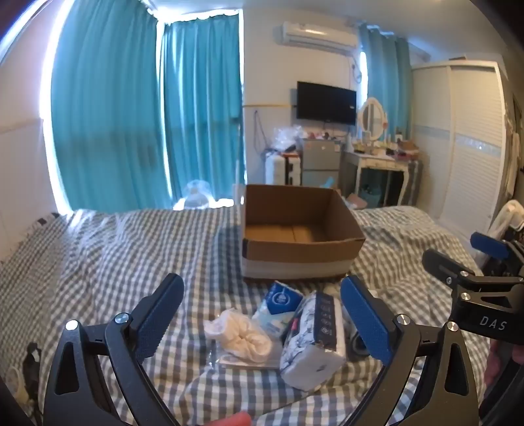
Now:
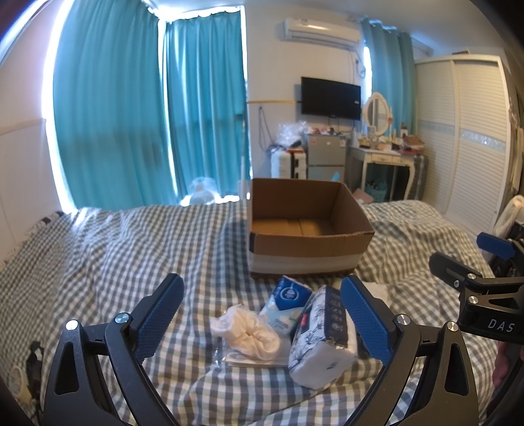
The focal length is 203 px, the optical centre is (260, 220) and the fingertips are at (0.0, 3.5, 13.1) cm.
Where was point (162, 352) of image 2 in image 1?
[158, 354]
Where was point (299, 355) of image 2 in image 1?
[290, 358]
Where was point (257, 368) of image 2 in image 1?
[249, 370]
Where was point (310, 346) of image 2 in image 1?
[300, 349]
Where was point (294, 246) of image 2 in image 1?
[285, 252]
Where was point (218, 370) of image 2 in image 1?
[212, 372]
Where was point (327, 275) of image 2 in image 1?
[318, 280]
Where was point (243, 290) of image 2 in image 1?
[237, 294]
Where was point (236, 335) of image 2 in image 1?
[229, 338]
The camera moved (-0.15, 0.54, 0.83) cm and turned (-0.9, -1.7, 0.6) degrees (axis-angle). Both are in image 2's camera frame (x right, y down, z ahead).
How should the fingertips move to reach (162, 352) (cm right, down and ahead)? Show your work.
Match in image 1: (158, 354)
Lens distortion: too large to triangulate
Depth by eye ≈ 20.8 cm
Right of the camera ≈ -13.2 cm
Down from the camera ≈ 17.8 cm
From the fingertips = (right, down, depth) − fingertips = (-13.2, 17.8, 20.8) − (0.0, 3.5, 13.1) = (-13.2, 14.3, 7.7) cm
Would closing now pinch that exact spot? no
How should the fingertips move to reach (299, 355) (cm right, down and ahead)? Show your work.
Match in image 1: (290, 358)
Lens distortion: too large to triangulate
Depth by eye ≈ 17.3 cm
Right of the camera ≈ 4.1 cm
Down from the camera ≈ 13.9 cm
From the fingertips = (right, down, depth) − fingertips = (4.1, 13.9, 17.3) − (0.0, 3.5, 13.1) = (4.1, 10.4, 4.2) cm
Would closing now pinch that exact spot? no
